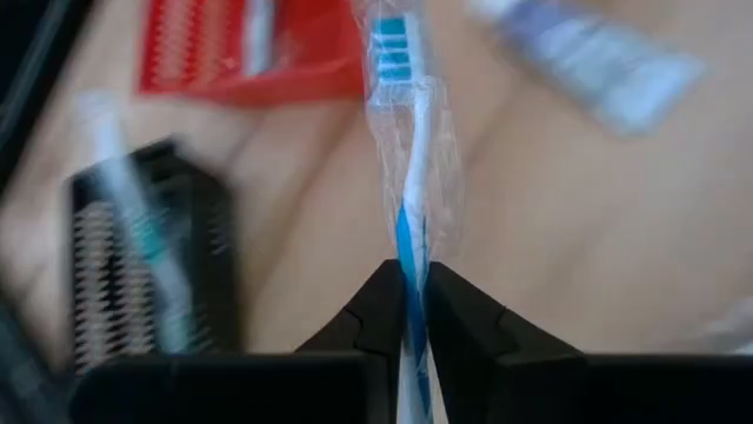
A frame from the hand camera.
- remaining TCP advance to the black bin @ column 141, row 271: 0.12 metres
- the black bin @ column 141, row 271 sideways correction: left 0.16 metres
